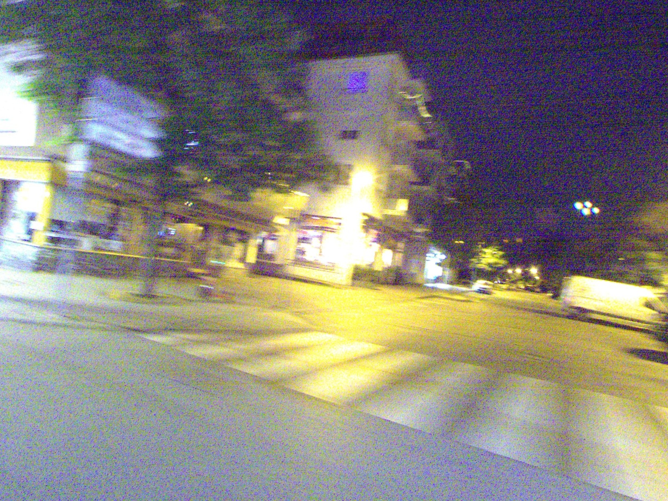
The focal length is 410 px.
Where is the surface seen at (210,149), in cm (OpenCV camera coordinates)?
(-278, -218, 917)

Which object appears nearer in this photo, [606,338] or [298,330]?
[298,330]

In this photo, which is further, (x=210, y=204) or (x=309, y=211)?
(x=309, y=211)

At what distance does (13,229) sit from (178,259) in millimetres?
5532

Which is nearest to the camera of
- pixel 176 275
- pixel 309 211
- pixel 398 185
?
pixel 176 275

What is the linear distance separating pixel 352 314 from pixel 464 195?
21160 millimetres

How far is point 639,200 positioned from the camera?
28.0m

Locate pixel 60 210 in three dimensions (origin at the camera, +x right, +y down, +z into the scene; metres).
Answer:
(-8.14, -1.14, 12.00)

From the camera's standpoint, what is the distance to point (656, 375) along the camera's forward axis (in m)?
9.52

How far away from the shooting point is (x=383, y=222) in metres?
30.3

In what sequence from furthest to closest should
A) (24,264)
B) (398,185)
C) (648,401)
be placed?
(398,185), (24,264), (648,401)

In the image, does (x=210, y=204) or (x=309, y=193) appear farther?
(x=309, y=193)

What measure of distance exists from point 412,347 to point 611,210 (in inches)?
1064

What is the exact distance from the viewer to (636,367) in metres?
10.2

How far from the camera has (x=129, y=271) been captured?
14.3 m

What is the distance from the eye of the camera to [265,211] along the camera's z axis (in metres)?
19.0

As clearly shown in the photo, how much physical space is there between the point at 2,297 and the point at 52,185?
522cm

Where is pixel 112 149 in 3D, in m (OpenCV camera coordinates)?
(-3.87, -1.70, 7.11)

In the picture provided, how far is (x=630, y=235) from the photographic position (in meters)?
28.9

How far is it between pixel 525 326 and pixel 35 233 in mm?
17420

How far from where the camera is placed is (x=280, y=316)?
1075 cm

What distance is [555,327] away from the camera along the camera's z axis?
17862mm

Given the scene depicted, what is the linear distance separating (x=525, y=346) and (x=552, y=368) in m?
2.61
